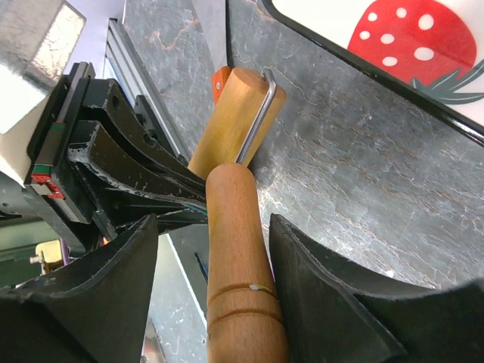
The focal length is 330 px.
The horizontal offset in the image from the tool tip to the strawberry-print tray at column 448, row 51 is 11.2 cm right.
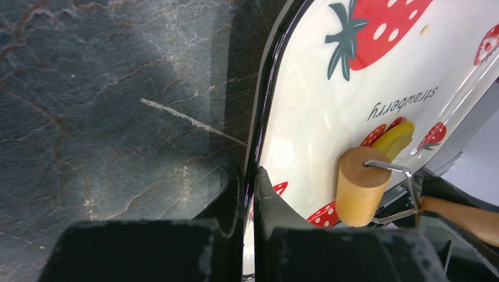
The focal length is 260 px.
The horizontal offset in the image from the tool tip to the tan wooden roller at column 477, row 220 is 18.2 cm right.
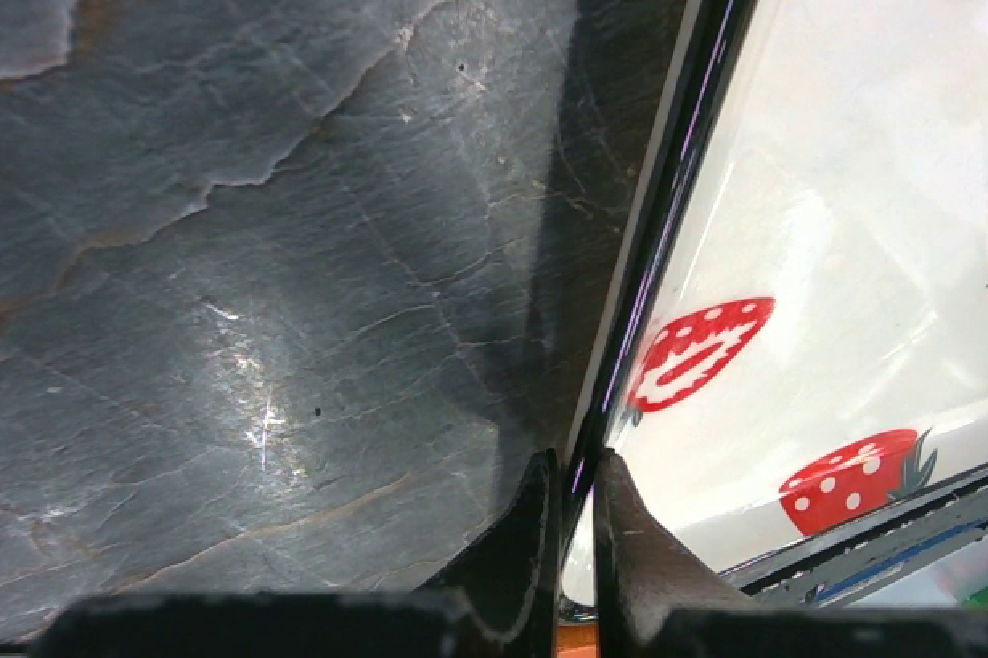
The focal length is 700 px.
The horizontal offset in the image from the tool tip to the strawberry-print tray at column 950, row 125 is 7.2 cm right.
